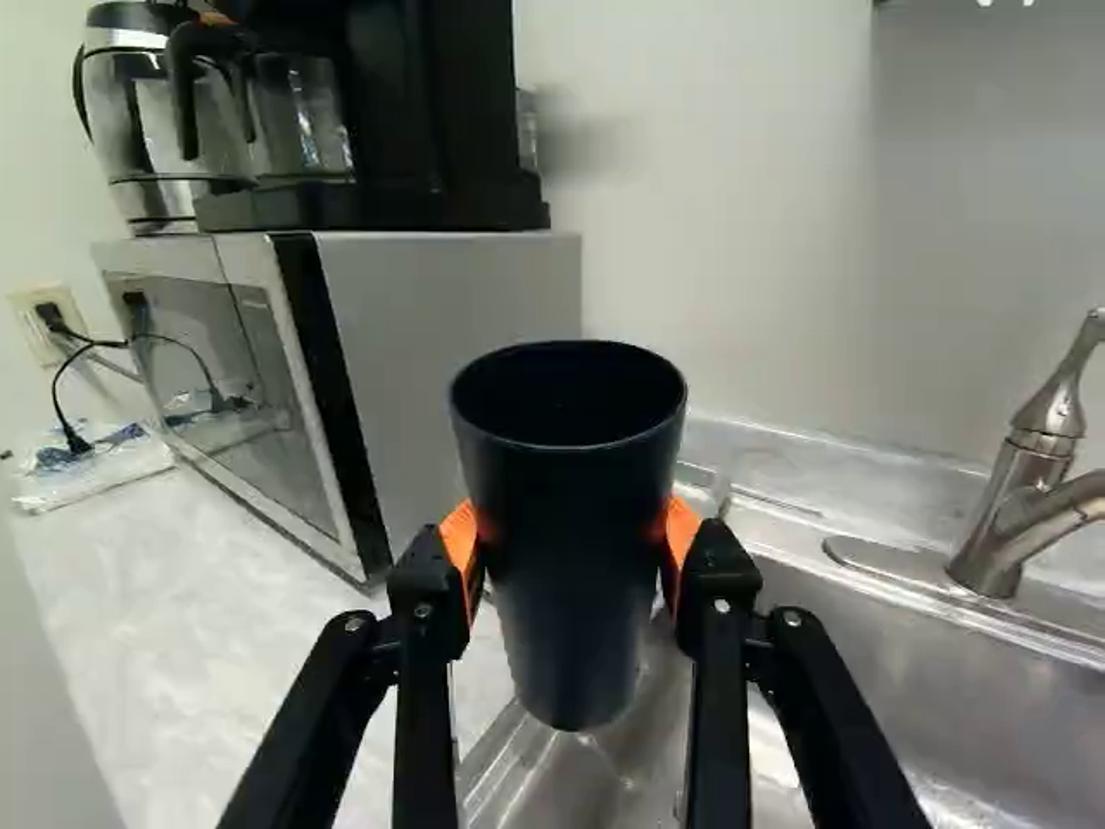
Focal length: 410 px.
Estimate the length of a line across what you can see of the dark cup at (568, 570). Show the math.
Physical size: about 16.7 cm
Edge pixels: (568, 341), (568, 729)
Size in the image = 729 - 341 = 388 px
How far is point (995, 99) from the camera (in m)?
0.33
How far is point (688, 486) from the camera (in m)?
0.57
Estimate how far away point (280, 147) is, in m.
0.41
